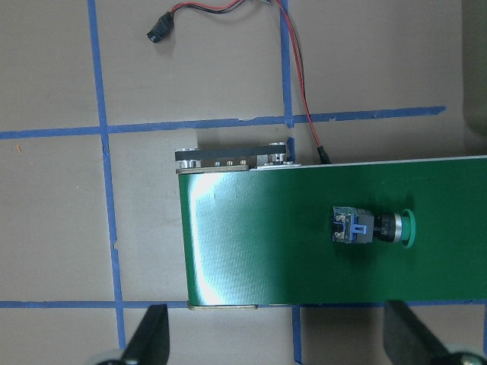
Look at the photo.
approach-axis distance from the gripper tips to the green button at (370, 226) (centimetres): 18.7
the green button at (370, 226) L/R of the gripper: right
